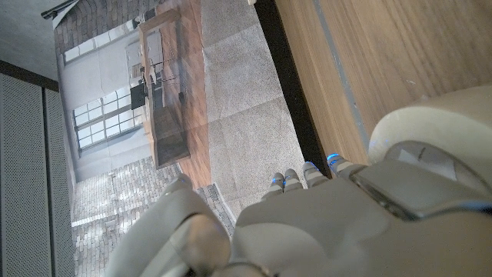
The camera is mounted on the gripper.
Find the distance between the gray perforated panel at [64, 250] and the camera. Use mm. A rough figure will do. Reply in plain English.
The gray perforated panel at [64, 250] lies at roughly 969 mm from the camera.
